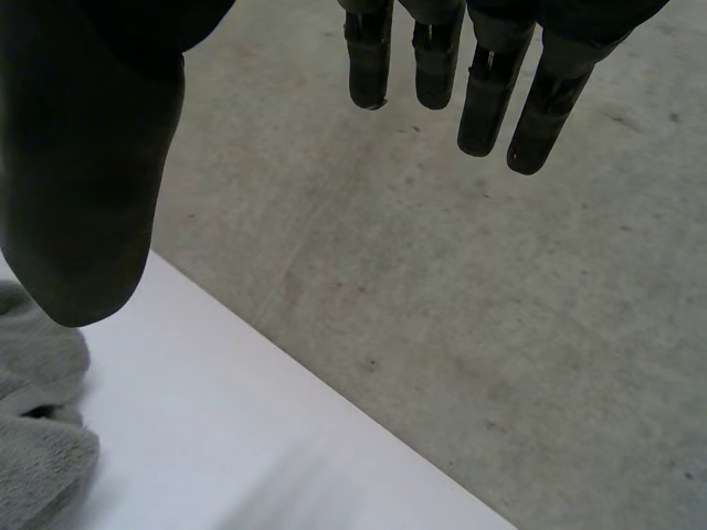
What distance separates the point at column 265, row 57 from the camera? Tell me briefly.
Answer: 74.0 centimeters, roughly.
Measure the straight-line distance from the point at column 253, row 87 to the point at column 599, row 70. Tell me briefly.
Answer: 53.2 centimeters or so.
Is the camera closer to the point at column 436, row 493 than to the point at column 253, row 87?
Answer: Yes.
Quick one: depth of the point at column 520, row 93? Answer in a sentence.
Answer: Its depth is about 61.8 centimeters.
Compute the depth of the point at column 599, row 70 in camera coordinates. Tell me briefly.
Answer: 58.5 centimeters.
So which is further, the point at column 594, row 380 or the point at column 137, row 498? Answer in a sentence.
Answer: It would be the point at column 594, row 380.
